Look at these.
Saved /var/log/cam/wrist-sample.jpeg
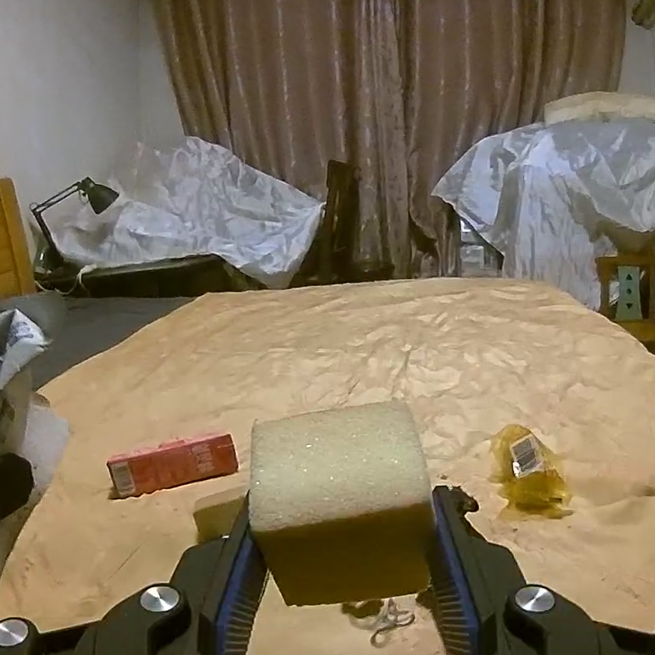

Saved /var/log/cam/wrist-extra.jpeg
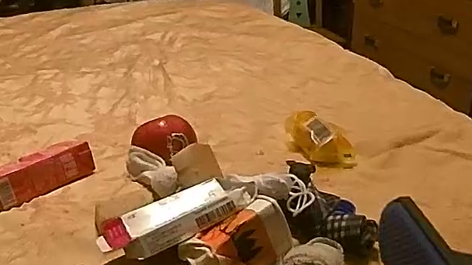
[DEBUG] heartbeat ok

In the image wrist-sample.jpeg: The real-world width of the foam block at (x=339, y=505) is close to 37 mm.
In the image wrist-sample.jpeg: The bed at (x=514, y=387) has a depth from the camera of 690 mm.
